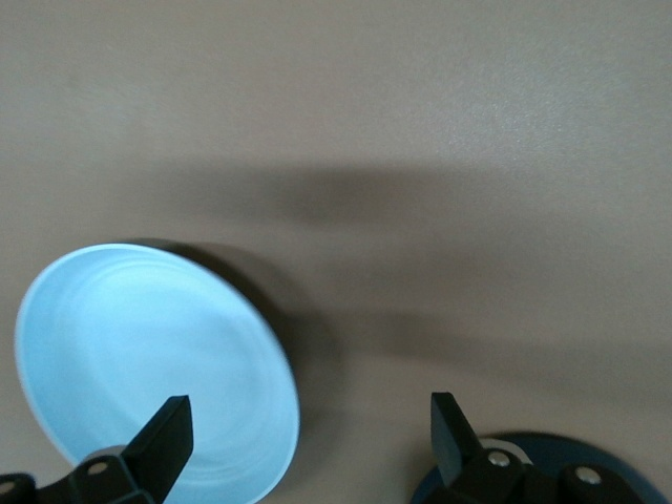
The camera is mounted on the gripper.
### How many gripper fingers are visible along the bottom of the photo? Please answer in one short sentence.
Two gripper fingers are visible.

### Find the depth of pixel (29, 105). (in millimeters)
Somewhere near 265 mm.

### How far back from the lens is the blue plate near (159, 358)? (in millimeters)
Approximately 282 mm.

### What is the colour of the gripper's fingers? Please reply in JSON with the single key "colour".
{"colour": "black"}

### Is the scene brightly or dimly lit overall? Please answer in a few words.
Rather dimly lit

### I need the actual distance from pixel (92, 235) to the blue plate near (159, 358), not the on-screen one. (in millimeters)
About 96 mm apart.

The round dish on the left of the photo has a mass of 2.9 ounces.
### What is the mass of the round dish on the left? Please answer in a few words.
2.9 ounces

